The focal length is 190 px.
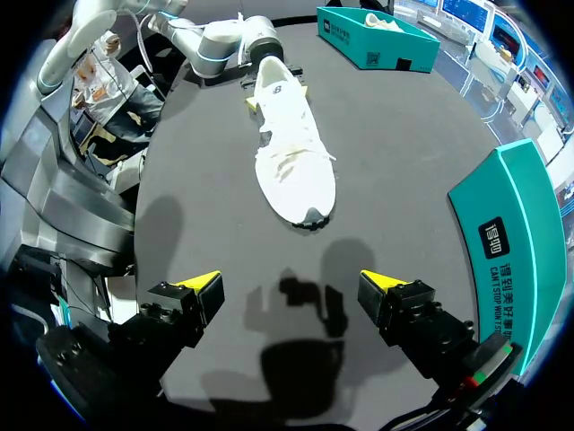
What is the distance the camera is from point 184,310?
2.42 inches

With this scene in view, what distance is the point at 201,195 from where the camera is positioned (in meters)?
0.311

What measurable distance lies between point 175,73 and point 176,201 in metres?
2.361

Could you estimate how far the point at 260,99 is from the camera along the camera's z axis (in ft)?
0.904

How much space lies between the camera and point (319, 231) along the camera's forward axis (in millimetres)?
263

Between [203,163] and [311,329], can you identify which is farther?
[203,163]

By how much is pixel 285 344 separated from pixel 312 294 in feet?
0.272

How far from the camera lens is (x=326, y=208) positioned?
22.4cm

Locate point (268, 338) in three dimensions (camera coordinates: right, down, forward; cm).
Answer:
(-3.0, 18.0, 21.5)

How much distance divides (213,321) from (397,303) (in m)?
0.264

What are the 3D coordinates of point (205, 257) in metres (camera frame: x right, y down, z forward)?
(-0.132, 0.079, 0.268)

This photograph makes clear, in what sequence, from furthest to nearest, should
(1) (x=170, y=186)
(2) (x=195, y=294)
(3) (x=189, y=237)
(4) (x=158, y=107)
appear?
(4) (x=158, y=107) > (1) (x=170, y=186) > (3) (x=189, y=237) > (2) (x=195, y=294)

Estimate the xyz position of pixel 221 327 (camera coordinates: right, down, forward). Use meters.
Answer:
(-0.102, 0.178, 0.226)

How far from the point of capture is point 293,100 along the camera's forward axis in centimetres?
26.4

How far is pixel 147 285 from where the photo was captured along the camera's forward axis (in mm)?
259

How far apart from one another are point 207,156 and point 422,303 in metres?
0.386

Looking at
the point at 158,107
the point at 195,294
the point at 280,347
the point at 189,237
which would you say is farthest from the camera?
the point at 158,107

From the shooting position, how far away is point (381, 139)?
1.014 ft

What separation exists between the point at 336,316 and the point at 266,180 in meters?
0.207

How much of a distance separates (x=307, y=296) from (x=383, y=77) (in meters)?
0.546

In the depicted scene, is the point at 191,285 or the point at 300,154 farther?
the point at 300,154

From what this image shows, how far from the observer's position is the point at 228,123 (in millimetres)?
371

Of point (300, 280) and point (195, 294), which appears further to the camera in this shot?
point (300, 280)
